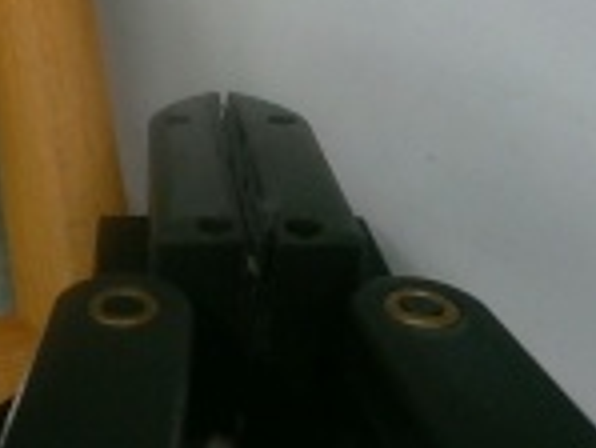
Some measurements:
how far away is the surface at [566, 186] from the camera in this shot
Roughly is fine. Answer in a sentence.
Answer: The surface at [566, 186] sits about 14 centimeters away.
Find the depth of the surface at [154, 234]. Roughly is fine. Tell me briefly.
Answer: Close to 8 centimeters.
what depth is the surface at [10, 158] at
Roughly is fine. Tell me briefly.
Answer: 10 centimeters or so.
Give me the range from the camera to the surface at [290, 274]. Roughly is fine. Tell me briefly.
Answer: Close to 8 centimeters.
